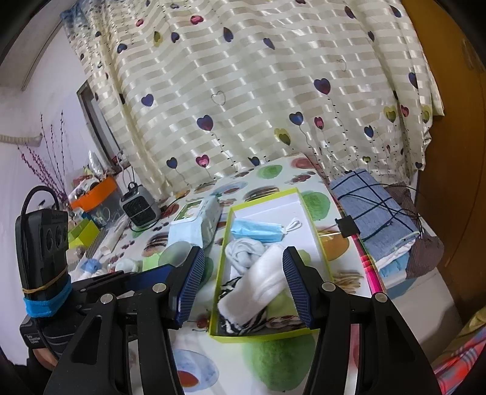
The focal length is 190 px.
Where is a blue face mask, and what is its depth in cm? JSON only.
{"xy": [264, 232], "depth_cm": 29.9}
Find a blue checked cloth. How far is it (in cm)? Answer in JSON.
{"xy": [398, 231], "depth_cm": 39.1}
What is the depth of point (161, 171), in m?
0.73
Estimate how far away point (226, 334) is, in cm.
17.9
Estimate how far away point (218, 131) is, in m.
0.66
